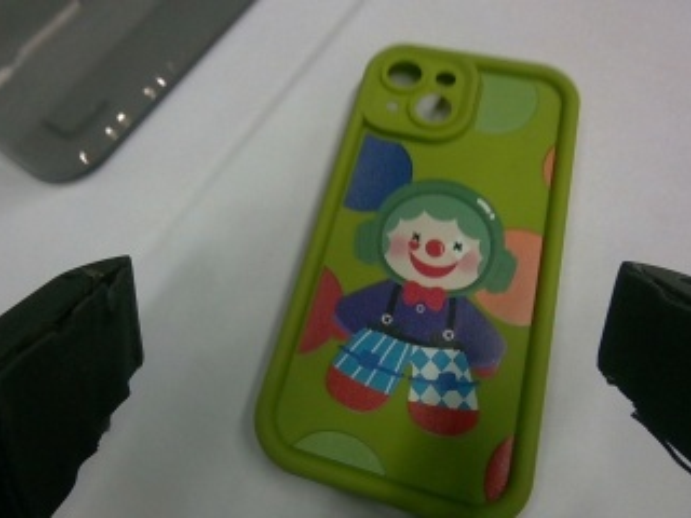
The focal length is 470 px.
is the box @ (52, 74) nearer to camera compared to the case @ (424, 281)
No.
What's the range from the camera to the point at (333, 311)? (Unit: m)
0.139 meters.
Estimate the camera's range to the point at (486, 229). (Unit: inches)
5.8 inches.
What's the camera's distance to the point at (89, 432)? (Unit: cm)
7.0 centimeters.
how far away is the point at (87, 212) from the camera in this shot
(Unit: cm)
16.8 centimeters.
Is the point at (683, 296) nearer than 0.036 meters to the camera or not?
No.
